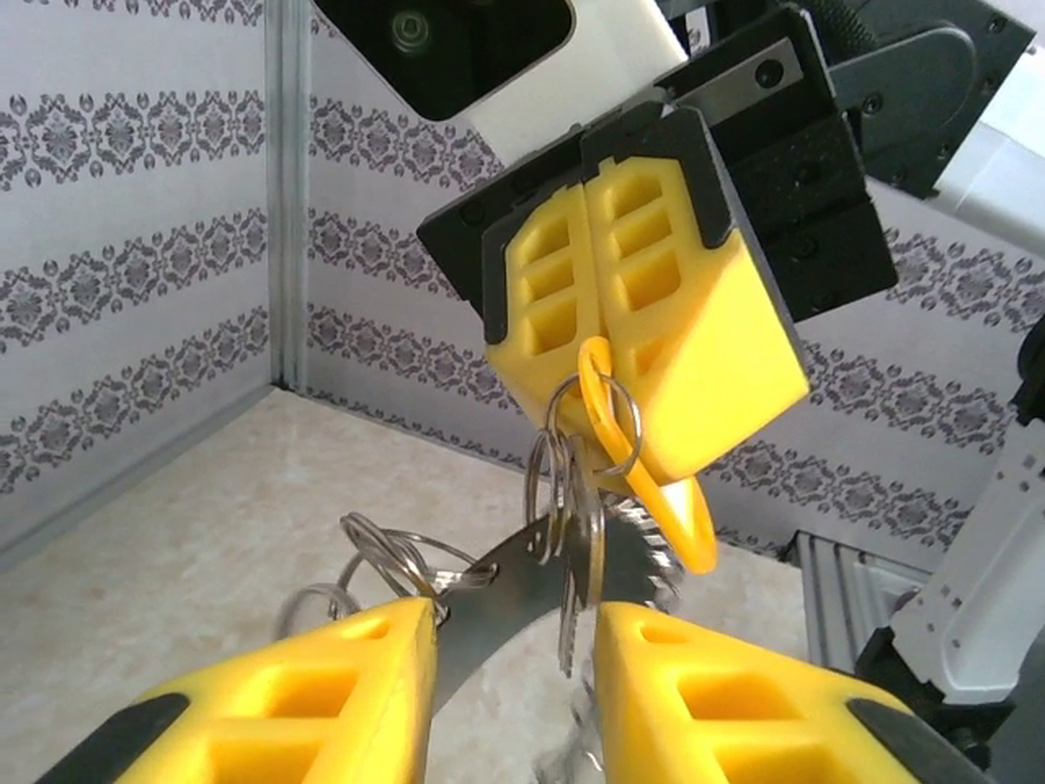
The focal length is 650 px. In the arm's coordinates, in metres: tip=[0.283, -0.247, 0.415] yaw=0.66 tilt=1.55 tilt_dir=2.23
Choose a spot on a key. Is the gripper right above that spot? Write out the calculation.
Key: at (678, 523)
Where the gripper would land: below the image
Gap right in the image: about 0.024 m
Gap up in the image: about 0.015 m
Image right, in the arm's axes = (cos(yaw), sin(yaw)) = (cos(0.66), sin(0.66)) = (0.790, 0.613)
Image up, in the arm's axes = (-sin(yaw), cos(yaw)) = (-0.613, 0.790)
Move = gap right * image right + gap up * image up = 0.024 * (0.790, 0.613) + 0.015 * (-0.613, 0.790) = (0.010, 0.027) m
New position = tip + move = (0.283, -0.247) + (0.010, 0.027) = (0.293, -0.220) m
Distance to move = sqrt(0.010^2 + 0.027^2) = 0.029 m
Lined up (within 0.02 m)? 0.029 >= 0.02, so no
